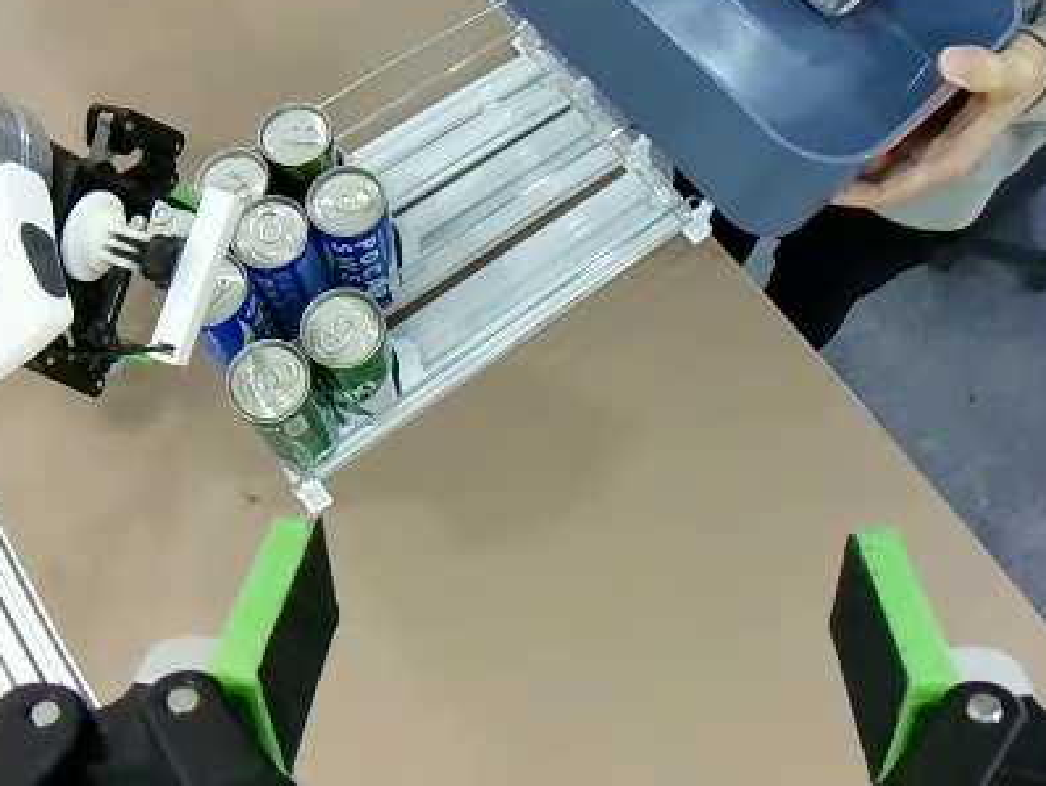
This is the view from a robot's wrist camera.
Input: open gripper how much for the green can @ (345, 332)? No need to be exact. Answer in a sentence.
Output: From the image, the width of the green can @ (345, 332) is estimated at 5 centimeters.
